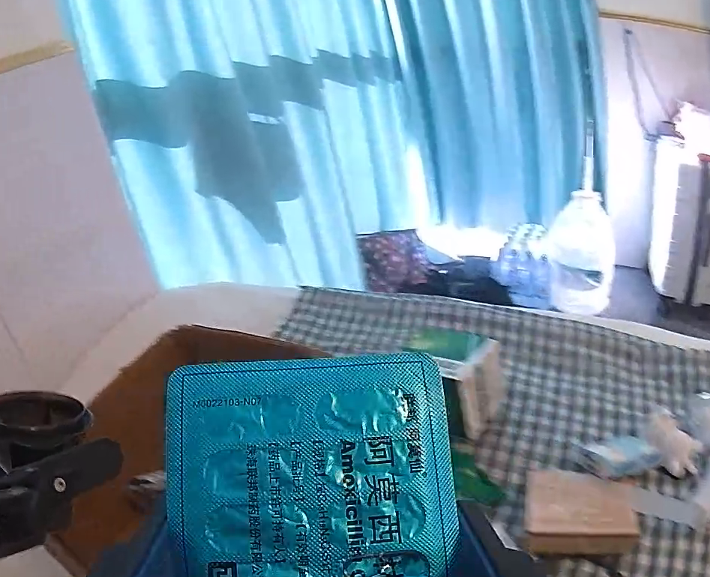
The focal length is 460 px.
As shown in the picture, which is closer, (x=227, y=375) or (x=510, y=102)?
(x=227, y=375)

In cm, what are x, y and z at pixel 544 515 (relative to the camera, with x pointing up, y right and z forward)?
(-18.1, 16.4, 33.0)

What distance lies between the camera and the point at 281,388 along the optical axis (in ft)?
0.352

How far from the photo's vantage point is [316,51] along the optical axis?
1471 millimetres

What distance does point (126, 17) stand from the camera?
786 mm

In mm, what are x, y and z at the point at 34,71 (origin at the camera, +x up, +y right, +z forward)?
(403, -515, 584)

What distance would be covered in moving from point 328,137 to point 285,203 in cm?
31.1

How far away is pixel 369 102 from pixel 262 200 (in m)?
0.888

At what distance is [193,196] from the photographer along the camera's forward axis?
1016 mm

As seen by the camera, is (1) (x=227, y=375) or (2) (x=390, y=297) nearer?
(1) (x=227, y=375)

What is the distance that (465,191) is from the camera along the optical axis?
7.239 ft

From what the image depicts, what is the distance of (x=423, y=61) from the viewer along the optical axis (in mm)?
1947

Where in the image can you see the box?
(199, 353)

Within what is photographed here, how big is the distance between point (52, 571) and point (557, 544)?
1.749ft

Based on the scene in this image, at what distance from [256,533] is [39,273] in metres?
0.747

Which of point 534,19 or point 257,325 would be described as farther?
point 534,19

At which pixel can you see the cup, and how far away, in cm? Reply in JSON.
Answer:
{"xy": [30, 416], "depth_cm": 17.0}

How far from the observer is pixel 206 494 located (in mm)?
92

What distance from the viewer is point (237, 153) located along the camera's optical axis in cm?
108.9
